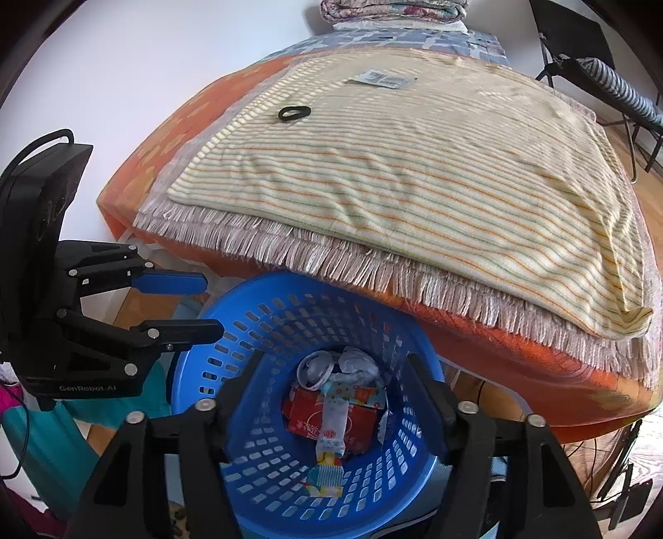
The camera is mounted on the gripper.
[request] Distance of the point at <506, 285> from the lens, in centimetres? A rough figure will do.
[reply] 13 cm.
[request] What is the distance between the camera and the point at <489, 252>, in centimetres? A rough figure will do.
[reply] 14 cm.
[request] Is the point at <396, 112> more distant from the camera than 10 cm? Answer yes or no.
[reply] Yes.
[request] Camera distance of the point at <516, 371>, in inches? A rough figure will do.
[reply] 6 in.
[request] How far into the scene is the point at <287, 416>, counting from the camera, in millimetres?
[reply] 385 mm.
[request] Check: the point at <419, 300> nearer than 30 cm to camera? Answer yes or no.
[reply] Yes.
